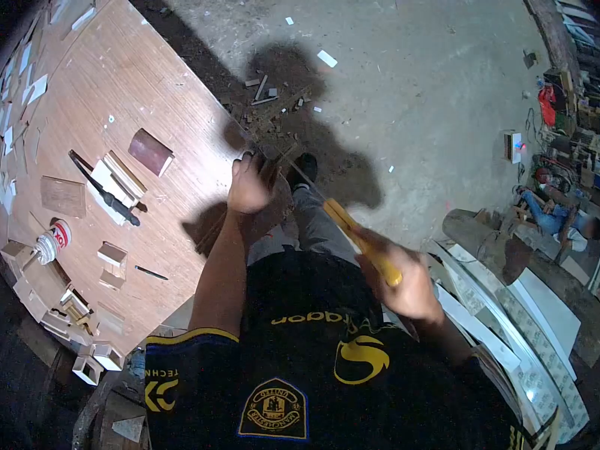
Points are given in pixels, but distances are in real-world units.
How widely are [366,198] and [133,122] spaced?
51.53 inches

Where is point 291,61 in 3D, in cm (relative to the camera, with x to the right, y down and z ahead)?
(-5.4, -85.6, 99.0)

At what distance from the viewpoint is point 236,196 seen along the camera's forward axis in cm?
44.5

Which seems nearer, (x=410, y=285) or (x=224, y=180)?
(x=410, y=285)

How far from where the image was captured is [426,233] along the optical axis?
1.67m

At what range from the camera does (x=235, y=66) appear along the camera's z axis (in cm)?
94.4

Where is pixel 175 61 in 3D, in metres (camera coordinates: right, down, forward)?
(-0.263, -0.340, 0.337)

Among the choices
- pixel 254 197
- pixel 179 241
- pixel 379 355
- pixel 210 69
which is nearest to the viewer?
pixel 379 355

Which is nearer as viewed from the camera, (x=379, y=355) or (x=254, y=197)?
(x=379, y=355)

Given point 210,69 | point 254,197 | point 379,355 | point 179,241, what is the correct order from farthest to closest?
1. point 210,69
2. point 179,241
3. point 254,197
4. point 379,355

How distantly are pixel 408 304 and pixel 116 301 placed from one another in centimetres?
80.8

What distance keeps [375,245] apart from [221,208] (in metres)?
0.36

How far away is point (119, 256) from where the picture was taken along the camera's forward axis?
1.588ft

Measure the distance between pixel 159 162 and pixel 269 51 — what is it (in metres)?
0.94

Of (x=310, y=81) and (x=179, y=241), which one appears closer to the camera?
(x=179, y=241)

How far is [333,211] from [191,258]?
41.1 cm

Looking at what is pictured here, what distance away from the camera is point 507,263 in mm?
1148

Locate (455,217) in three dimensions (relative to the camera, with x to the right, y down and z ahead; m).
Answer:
(1.298, -0.077, 1.623)

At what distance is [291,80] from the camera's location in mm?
1036

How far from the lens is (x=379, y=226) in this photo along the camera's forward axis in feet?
5.03

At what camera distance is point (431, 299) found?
25.6 centimetres

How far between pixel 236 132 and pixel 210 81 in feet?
2.74

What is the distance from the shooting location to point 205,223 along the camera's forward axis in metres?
0.51
